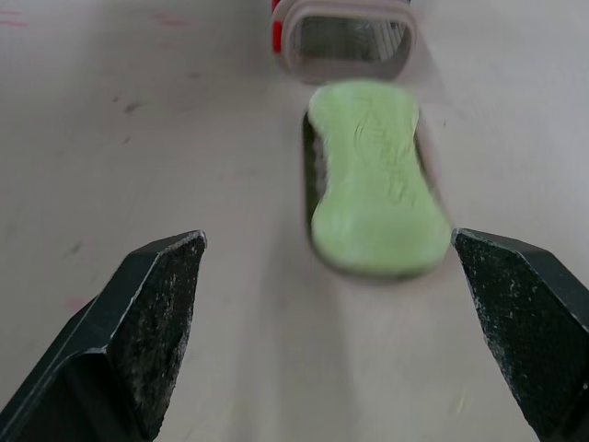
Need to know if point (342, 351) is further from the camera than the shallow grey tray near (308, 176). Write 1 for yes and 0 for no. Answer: 0
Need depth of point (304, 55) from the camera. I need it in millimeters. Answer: 211 mm
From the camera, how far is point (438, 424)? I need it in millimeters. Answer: 113 mm
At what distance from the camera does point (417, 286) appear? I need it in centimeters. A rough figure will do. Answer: 14 cm
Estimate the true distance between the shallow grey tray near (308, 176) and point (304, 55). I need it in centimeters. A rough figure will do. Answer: 9 cm
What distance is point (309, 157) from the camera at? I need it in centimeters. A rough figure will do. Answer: 18 cm
